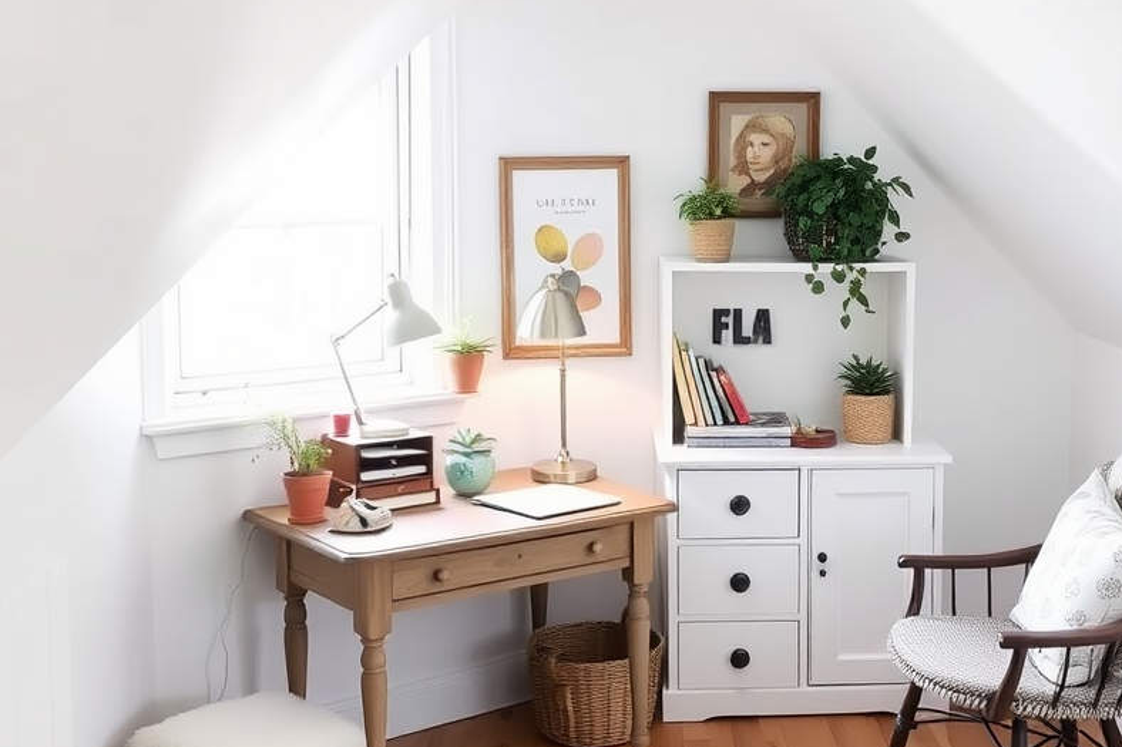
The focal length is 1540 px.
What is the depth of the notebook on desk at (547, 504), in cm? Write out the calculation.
Endpoints: (473, 502), (621, 502)
Physical span ~ 37.1 cm
Span in the image = 621 - 473 = 148 px
Distance = focal length * physical span / span in the image = 1540 * 37.1 / 148 = 386.0 cm
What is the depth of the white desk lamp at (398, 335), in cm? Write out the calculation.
Endpoints: (406, 284), (358, 431)
Physical span ~ 37.6 cm
Span in the image = sqrt((406 - 358)**2 + (431 - 284)**2) = 155 px
Distance = focal length * physical span / span in the image = 1540 * 37.6 / 155 = 373.6 cm
